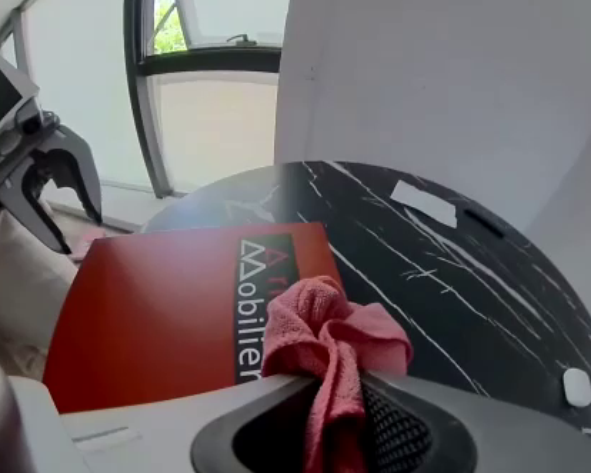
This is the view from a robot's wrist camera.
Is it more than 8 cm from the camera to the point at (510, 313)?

yep

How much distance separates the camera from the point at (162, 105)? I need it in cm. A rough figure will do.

106 cm

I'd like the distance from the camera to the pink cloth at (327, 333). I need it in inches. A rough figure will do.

4 in

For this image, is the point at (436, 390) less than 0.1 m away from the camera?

yep

